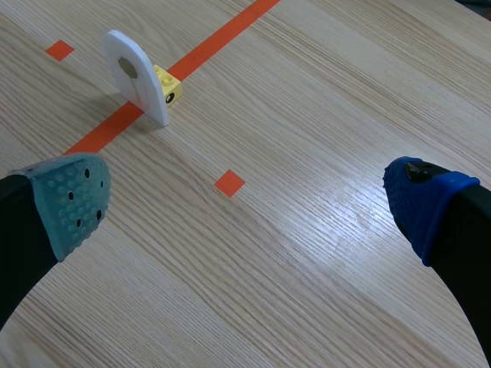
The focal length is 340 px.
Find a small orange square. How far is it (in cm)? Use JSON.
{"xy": [230, 182], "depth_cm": 30.0}
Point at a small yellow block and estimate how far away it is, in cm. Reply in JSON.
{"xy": [170, 84], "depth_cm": 30.8}
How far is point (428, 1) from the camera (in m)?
0.446
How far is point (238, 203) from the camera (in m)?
0.293
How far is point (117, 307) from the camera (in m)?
0.246
